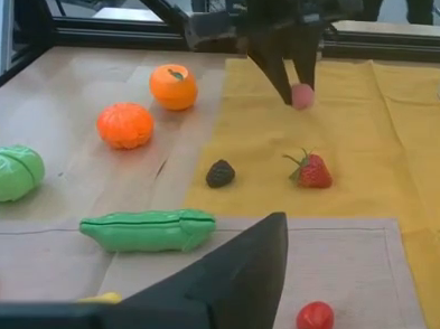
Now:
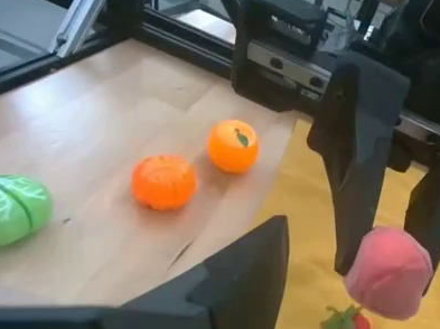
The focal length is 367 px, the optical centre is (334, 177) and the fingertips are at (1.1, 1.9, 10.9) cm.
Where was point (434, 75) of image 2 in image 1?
out of view
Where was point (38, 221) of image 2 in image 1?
[36, 172]
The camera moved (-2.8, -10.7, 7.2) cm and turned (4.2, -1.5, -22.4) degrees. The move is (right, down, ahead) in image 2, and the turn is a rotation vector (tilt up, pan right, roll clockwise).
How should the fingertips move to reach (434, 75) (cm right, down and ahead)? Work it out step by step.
In image 1: out of view, so can't triangulate
Depth ≈ 16.2 cm
Right of the camera = (x − centre x) × depth ÷ focal length = (434 − 334) × 16.2 ÷ 367 = 4.4 cm
Down from the camera = (y − centre y) × depth ÷ focal length = (75 − 177) × 16.2 ÷ 367 = -4.5 cm
From the fingertips = (right, down, depth) − fingertips = (4.4, -4.5, 16.2) − (1.1, 1.9, 10.9) = (3.3, -6.4, 5.3) cm
Would the fingertips close on that exact spot? no
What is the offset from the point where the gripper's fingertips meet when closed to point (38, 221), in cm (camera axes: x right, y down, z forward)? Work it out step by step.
In image 1: (36, 172)
Lens distortion: small
With the camera's turn undone = (36, 172) rotated by (-4.2, 1.5, 22.4) degrees = (73, 90)
Parallax in y = 90 − 221 = -131 px
Pixels from centre = 90 − 177 = -87 px
Depth = (focal length × move down − pixels from centre × move ahead) ÷ parallax = (367 × (-10.7) − (-87) × 7.2) ÷ (-131) = (-3926.9 − (-626.4)) ÷ (-131) = -3300.5 ÷ (-131) = 25.2 cm
Right of the camera ≈ -20.7 cm
Down from the camera ≈ 3.0 cm
From the fingertips = (right, down, depth) − fingertips = (-20.7, 3.0, 25.2) − (1.1, 1.9, 10.9) = (-21.8, 1.1, 14.3) cm
Would the fingertips close on that exact spot? no
